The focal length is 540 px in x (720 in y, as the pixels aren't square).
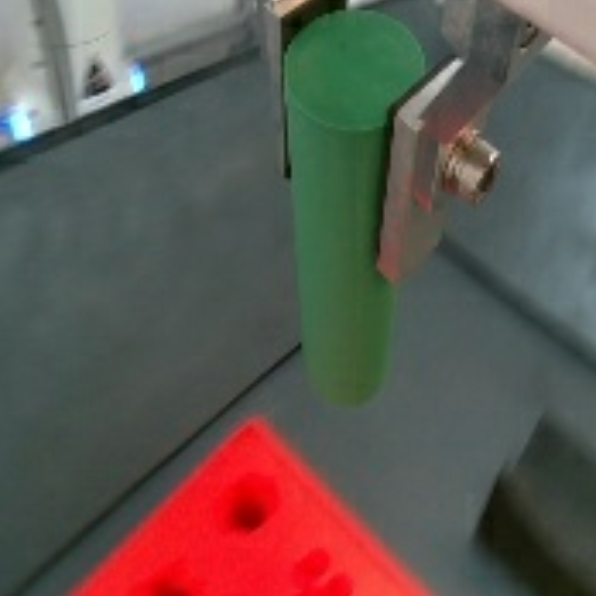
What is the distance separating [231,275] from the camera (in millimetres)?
492

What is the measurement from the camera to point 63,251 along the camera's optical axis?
416 millimetres

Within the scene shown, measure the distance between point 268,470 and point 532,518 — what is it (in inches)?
7.47

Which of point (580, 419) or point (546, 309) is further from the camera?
point (546, 309)

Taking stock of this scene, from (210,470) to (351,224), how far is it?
293 mm

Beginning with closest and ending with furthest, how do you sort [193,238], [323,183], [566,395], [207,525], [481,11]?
[481,11] → [323,183] → [207,525] → [193,238] → [566,395]

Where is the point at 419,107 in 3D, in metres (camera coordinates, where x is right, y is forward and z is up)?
(0.025, 0.108, 0.029)

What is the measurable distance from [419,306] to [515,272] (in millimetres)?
115

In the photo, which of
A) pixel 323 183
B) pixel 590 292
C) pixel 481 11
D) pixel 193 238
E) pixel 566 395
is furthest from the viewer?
pixel 590 292

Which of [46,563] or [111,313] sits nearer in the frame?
[46,563]

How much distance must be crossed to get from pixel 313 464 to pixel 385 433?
0.071 metres

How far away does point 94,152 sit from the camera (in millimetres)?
435

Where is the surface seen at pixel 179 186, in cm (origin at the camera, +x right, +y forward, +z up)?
(-10.2, 47.2, 7.3)

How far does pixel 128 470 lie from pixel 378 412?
22.0cm

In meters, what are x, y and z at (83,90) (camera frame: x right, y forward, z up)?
(-0.231, 0.587, 0.168)

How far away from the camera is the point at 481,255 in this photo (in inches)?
24.11

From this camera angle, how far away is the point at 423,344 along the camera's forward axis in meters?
0.547

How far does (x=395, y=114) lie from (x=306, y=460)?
0.374 meters

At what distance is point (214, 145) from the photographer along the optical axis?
493 mm

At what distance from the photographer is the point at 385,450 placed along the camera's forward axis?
47.0 cm

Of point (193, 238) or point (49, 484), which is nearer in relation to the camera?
point (49, 484)

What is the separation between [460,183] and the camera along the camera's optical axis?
0.110 m

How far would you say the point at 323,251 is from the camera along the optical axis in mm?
140
